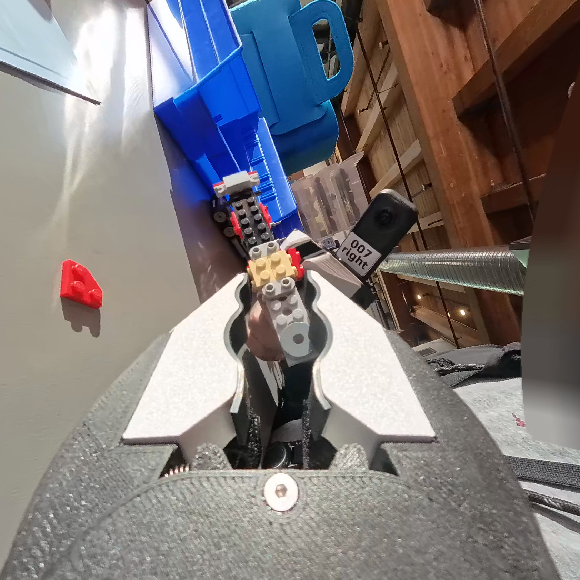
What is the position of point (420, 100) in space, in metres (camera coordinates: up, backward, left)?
(2.294, -3.597, -1.580)

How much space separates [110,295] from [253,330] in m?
0.148

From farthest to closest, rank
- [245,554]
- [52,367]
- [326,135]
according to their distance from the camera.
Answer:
[326,135], [52,367], [245,554]

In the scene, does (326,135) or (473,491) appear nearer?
(473,491)

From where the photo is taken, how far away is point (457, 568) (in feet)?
0.133

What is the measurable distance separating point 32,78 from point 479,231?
4423 mm

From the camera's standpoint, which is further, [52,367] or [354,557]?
[52,367]

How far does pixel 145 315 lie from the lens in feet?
0.486

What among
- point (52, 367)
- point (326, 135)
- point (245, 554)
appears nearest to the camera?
point (245, 554)

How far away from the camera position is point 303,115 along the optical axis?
0.654 metres

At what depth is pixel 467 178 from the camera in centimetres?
365.3

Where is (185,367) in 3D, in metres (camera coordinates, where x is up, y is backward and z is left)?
(-0.023, -0.079, 0.031)

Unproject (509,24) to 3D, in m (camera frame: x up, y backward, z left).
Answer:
(2.517, -2.893, -2.084)

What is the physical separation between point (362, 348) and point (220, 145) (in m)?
0.298

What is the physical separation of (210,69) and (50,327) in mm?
276

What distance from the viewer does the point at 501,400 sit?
226 millimetres

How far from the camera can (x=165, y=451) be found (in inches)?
2.26

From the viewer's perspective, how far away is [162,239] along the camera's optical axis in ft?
0.653

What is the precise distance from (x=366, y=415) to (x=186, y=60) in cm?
36.5

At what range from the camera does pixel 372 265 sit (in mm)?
293

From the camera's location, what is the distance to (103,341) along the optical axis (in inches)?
4.52

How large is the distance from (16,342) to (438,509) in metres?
0.119

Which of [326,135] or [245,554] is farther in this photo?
[326,135]
